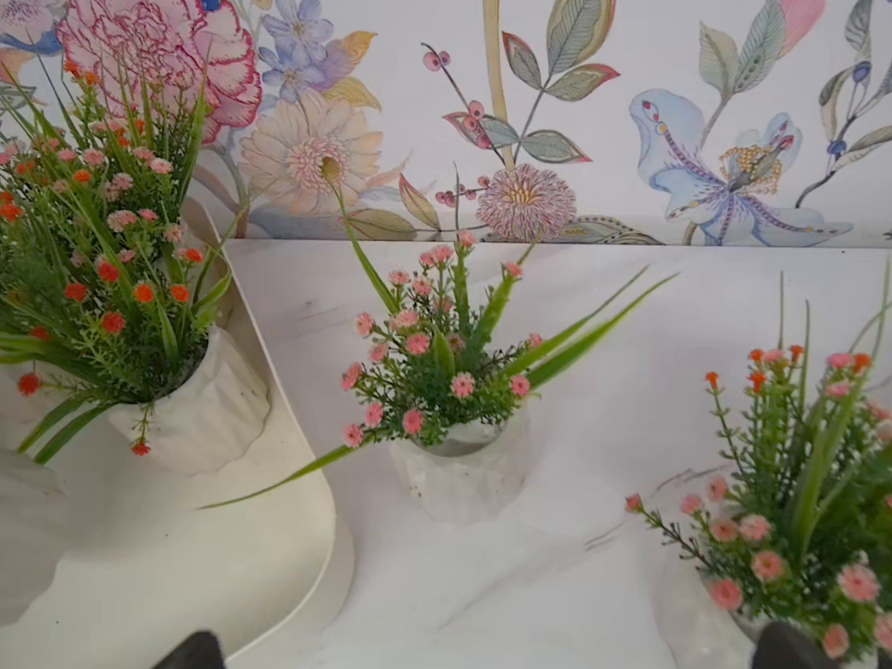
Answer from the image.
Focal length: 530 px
The real-world width of the white ribbed pot at pixel <207, 421> is close to 3.4 inches.
